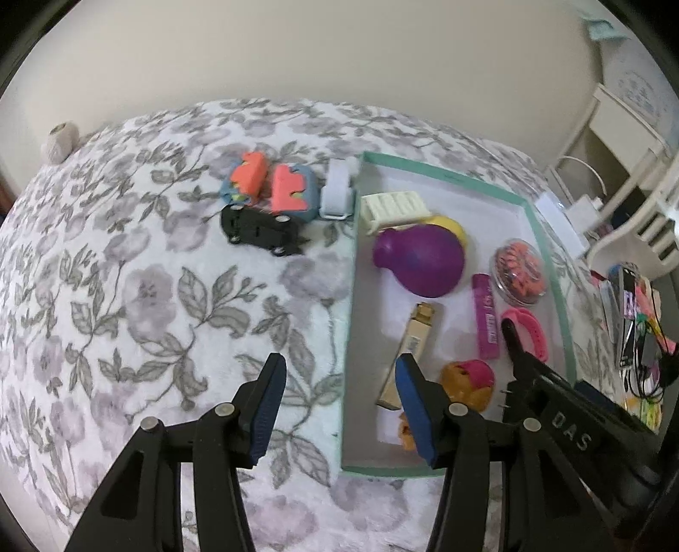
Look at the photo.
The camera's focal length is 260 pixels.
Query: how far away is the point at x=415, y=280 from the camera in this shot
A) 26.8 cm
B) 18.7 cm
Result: B)
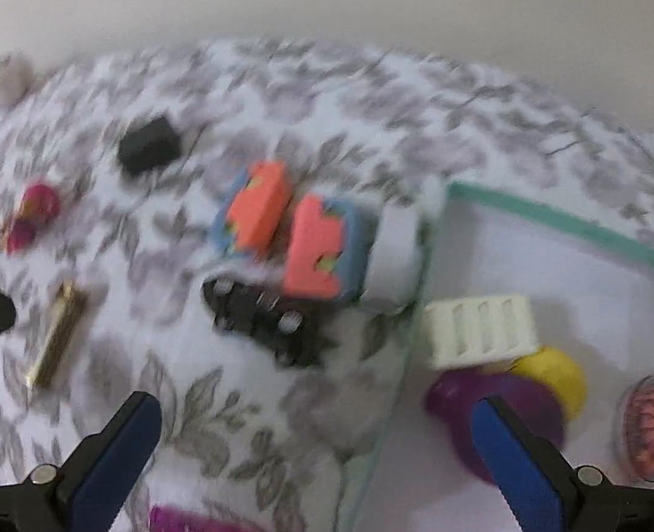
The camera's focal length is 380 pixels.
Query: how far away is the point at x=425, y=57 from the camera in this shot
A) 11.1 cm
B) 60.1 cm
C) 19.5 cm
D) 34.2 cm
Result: D)
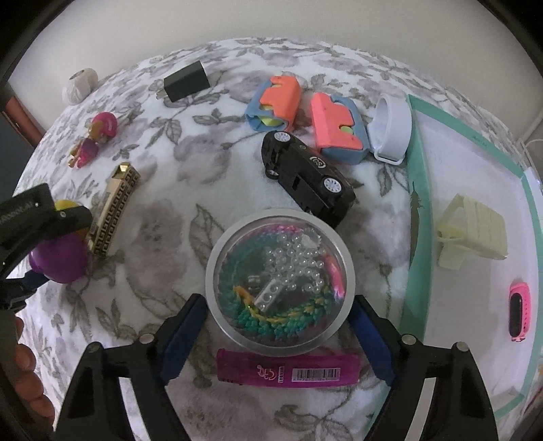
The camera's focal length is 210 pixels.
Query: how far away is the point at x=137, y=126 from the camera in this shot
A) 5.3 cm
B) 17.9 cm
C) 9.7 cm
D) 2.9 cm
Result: B)
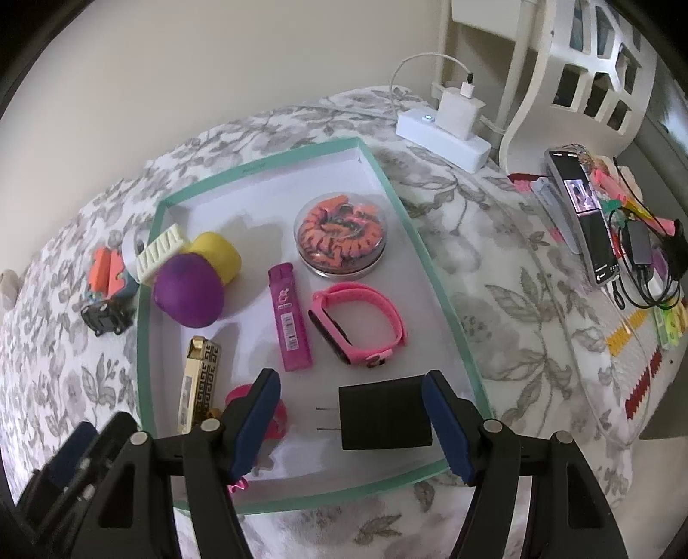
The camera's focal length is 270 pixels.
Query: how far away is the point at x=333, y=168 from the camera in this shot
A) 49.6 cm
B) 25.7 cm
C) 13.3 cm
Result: B)
